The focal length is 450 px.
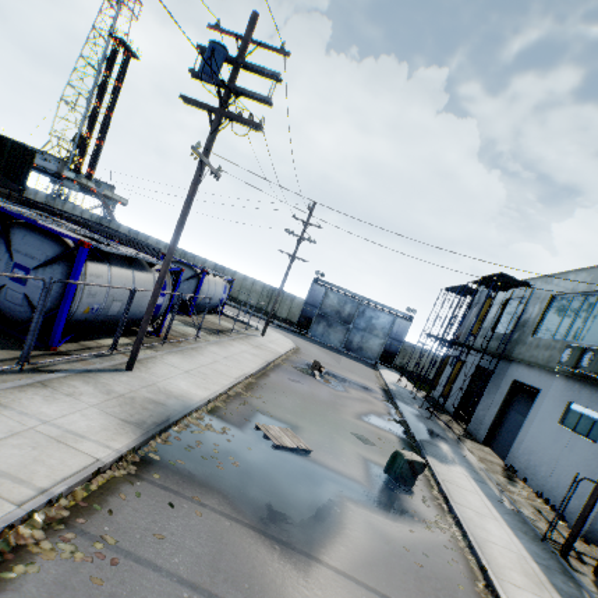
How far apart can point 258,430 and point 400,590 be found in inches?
240

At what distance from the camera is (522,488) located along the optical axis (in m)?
17.5

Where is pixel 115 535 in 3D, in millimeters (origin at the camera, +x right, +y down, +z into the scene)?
(-2573, 3310, 5767)

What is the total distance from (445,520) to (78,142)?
68.7 m

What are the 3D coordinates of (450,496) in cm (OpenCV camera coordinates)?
(452, 593, 1279)

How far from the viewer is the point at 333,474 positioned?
37.3 ft

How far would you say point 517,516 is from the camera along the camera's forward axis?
44.4 feet

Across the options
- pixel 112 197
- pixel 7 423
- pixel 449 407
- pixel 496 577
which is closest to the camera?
pixel 7 423

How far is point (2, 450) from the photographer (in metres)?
6.36

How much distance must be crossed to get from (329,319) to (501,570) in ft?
133

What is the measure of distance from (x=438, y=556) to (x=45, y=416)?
27.9 feet

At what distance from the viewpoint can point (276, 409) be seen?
1541cm

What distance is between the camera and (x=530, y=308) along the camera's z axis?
85.4 ft

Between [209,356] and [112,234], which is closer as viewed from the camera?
[209,356]

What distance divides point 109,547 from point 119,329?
8.38 m

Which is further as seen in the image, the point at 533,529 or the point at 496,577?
the point at 533,529

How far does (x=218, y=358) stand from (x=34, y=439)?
11.7 m

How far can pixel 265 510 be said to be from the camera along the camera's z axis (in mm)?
8083

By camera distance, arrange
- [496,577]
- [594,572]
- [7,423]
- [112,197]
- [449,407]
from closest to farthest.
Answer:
[7,423] → [496,577] → [594,572] → [449,407] → [112,197]

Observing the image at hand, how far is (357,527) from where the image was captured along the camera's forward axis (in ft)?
29.2

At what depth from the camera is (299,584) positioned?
20.6ft

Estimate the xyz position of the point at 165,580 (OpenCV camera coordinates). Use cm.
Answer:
(-174, 365, 531)

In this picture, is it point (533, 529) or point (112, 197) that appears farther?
point (112, 197)
